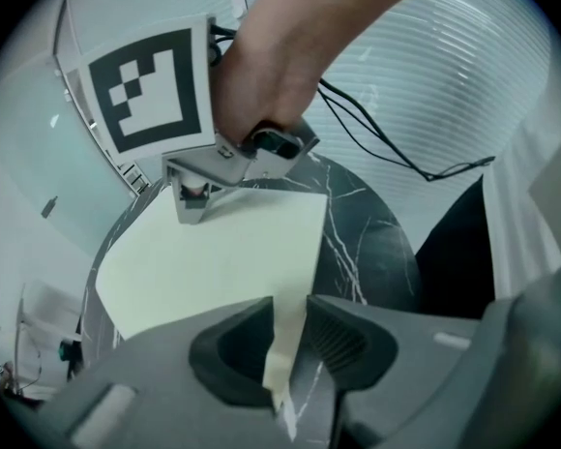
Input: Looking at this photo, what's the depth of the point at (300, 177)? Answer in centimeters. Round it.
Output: 29 cm from the camera.
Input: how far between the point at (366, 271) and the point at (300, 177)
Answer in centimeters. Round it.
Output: approx 21 cm
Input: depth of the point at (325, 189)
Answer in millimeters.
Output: Roughly 264 mm.
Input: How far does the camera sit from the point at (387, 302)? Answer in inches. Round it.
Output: 5 in.
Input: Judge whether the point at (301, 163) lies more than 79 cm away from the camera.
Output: No
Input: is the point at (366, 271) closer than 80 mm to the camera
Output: No
